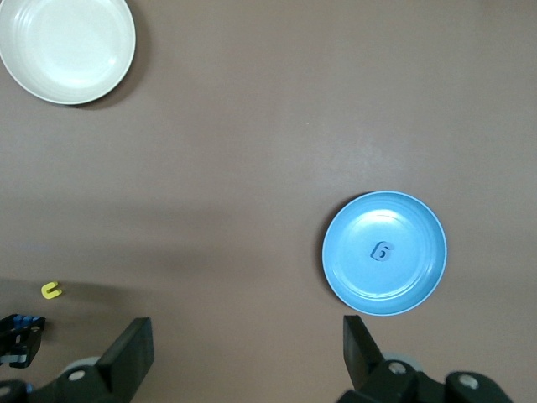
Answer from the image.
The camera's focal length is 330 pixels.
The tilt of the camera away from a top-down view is 3°.
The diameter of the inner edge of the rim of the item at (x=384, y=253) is 185 mm.
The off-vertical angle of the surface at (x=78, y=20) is 88°.
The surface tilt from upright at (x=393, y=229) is 90°.
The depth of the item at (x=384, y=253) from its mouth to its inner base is 17 mm.
